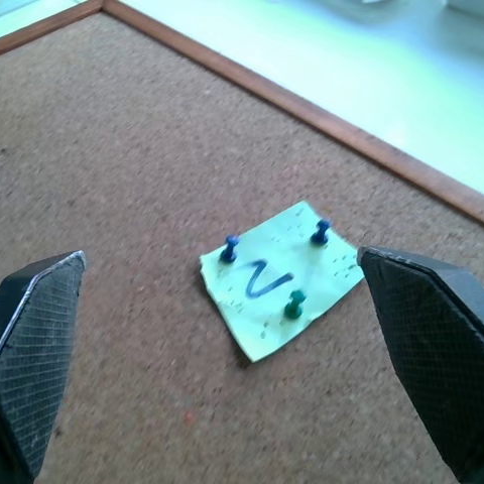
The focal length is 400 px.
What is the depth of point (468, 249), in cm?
18.9
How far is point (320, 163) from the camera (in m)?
0.223
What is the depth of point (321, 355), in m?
0.162
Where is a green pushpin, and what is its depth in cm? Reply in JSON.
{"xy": [292, 310], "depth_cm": 16.9}
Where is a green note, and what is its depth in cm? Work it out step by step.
Location: (278, 262)
Opposite edges: (257, 226), (311, 322)
Apparent size = √((311 − 257)² + (322 − 226)²) = 110 px
Actual size ≈ 5.3 cm
Distance = focal length × actual size ÷ apparent size = 400 × 5.3 ÷ 110 = 19.3 cm
